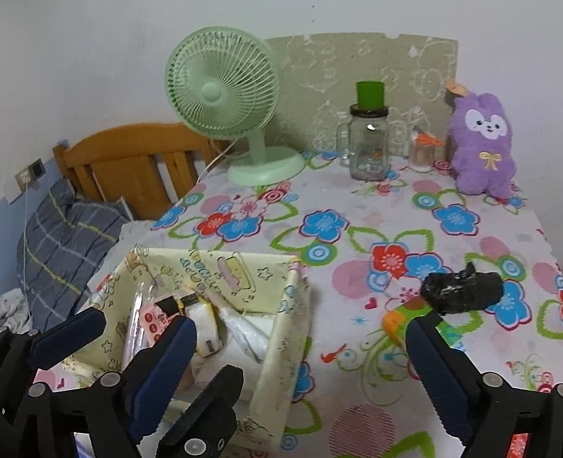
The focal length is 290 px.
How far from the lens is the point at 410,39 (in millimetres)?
455

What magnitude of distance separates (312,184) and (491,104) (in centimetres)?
41.7

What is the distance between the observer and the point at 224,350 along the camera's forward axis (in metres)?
0.252

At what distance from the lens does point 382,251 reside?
37.8 centimetres

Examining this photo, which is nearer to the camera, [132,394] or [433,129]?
[132,394]

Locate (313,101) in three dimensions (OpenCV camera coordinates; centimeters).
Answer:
(7.0, -29.5, 62.1)

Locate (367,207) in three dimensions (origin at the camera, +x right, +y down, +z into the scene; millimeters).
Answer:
(143, -36, 467)

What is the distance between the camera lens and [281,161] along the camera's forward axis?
0.611 m

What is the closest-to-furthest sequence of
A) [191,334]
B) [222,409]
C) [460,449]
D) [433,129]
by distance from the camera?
1. [222,409]
2. [191,334]
3. [460,449]
4. [433,129]

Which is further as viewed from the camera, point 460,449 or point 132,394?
point 460,449

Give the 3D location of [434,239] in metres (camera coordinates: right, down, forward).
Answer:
(0.224, 0.014, 0.381)

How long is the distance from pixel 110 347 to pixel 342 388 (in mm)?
240

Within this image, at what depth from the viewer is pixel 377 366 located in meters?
0.251

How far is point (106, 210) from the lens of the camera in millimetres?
937

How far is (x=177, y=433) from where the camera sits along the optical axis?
0.070 meters

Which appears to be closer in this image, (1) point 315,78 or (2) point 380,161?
(2) point 380,161

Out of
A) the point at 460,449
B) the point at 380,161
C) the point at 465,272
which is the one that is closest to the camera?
the point at 460,449

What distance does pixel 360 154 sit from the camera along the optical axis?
0.503 metres

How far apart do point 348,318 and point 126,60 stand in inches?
35.94

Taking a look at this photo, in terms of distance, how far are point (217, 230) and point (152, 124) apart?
513 millimetres

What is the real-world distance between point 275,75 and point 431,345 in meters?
0.452

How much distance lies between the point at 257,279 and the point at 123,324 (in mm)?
159

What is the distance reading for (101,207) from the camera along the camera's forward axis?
94.8 centimetres
